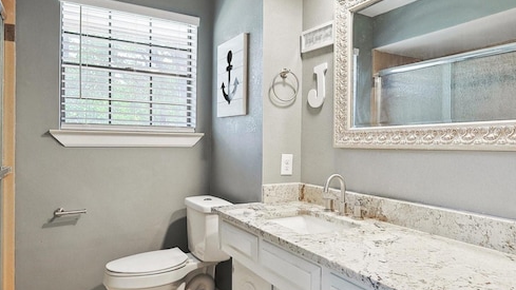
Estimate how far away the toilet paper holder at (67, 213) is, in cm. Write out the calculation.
Edges: (52, 213), (86, 210)
True size ~ 22.3 cm
Size in pixels = sqrt((86 - 52)**2 + (213 - 210)**2) = 34 px
Focal length ~ 350 px
Distance = focal length * true size / size in pixels = 350 * 22.3 / 34 = 229.6 cm
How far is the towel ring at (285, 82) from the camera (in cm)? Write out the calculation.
Edges: (284, 68), (284, 106)
True size ~ 23.7 cm
Size in pixels = 106 - 68 = 38 px
Distance = focal length * true size / size in pixels = 350 * 23.7 / 38 = 218.3 cm
